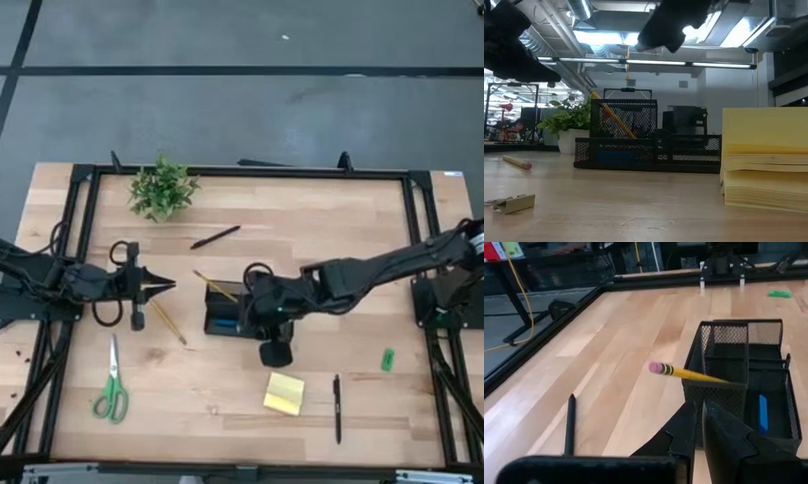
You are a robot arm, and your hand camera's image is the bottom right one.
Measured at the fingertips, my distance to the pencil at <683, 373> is 67 mm.
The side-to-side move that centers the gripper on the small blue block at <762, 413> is 81 mm right.
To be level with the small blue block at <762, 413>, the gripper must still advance 123 mm.
